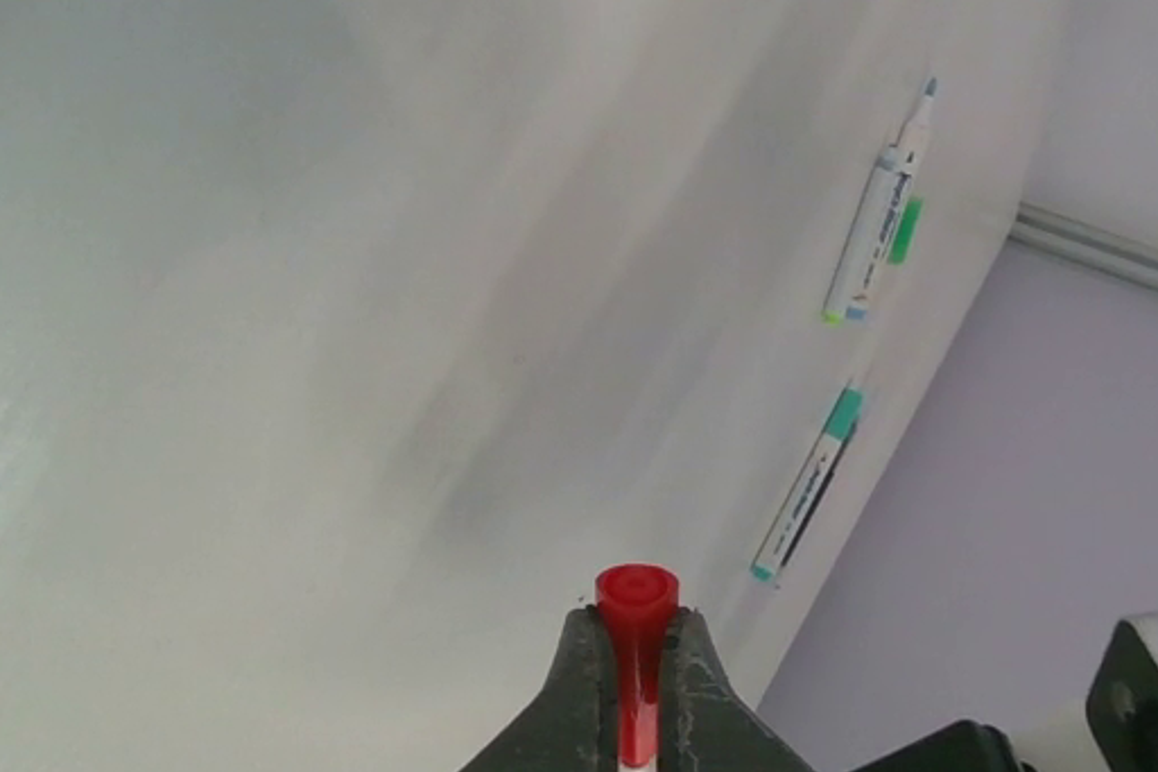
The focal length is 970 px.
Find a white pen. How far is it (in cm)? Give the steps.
Position in the image: (885, 193)
Edge pixels: (841, 321), (925, 84)
Apparent size = √((925 - 841)² + (321 - 84)²) = 251 px
Physical size ≈ 11.0 cm
Distance = focal length · physical size / apparent size = 970 · 11.0 / 251 = 42.5 cm
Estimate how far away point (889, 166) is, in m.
0.428
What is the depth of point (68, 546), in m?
0.148
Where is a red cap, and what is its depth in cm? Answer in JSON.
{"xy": [638, 587], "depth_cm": 13.7}
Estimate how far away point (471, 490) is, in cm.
24.6
